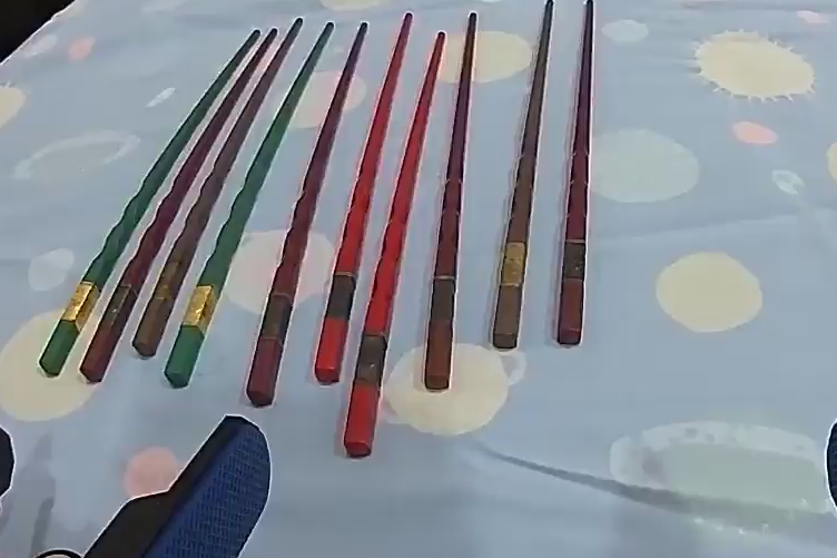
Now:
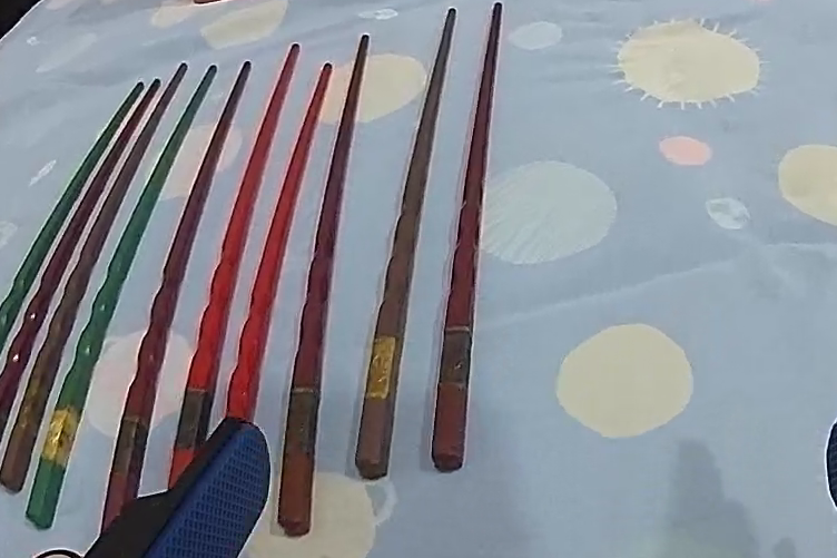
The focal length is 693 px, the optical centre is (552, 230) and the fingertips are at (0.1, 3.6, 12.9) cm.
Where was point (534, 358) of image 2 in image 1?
[637, 270]
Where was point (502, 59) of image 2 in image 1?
[597, 46]
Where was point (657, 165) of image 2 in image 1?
[730, 141]
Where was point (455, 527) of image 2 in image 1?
[575, 388]
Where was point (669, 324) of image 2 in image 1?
[742, 256]
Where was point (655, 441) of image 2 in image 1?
[732, 337]
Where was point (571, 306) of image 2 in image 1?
[665, 236]
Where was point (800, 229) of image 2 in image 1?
out of view
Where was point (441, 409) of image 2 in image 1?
[564, 299]
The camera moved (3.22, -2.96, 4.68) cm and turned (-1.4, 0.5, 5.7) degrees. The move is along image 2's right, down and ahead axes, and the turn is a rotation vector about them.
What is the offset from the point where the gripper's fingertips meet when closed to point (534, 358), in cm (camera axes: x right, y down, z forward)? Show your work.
Match in image 1: (637, 270)
Lens distortion: small
Without the rotation = (637, 270) rotated by (1.4, -0.5, -5.7) degrees = (634, 245)
Parallax in y = 245 − 358 = -113 px
Pixels from centre = 245 − 230 = 15 px
Depth = (focal length × move down − pixels from centre × move ahead) ÷ parallax = (693 × (-2.96) − 15 × 4.68) ÷ (-113) = (-2051.28 − 70.2) ÷ (-113) = -2121.48 ÷ (-113) = 18.8 cm
Right of the camera = (x − centre x) × depth ÷ focal length = (534 − 552) × 18.8 ÷ 693 = -0.5 cm
Down from the camera = (y − centre y) × depth ÷ focal length = (358 − 230) × 18.8 ÷ 693 = 3.5 cm
Offset = (right, down, depth) − fingertips = (-0.5, 3.5, 18.8) − (0.1, 3.6, 12.9) = (-0.6, -0.1, 5.9) cm
Between the fingers? no
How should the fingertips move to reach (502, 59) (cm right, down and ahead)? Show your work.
Match in image 1: (597, 46)
Lens distortion: small
Without the rotation = (597, 46) rotated by (1.4, -0.5, -5.7) degrees = (572, 25)
Parallax in x = 572 − 502 = 70 px
Pixels from centre = 572 − 552 = 20 px
Depth = (focal length × move right − pixels from centre × move ahead) ÷ parallax = (693 × 3.22 − 20 × 4.68) ÷ 70 = (2231.46 − 93.6) ÷ 70 = 2137.86 ÷ 70 = 30.5 cm
Right of the camera ≈ -2.3 cm
Down from the camera ≈ -7.7 cm
Offset = (right, down, depth) − fingertips = (-2.3, -7.7, 30.5) − (0.1, 3.6, 12.9) = (-2.4, -11.3, 17.6) cm
Between the fingers? no
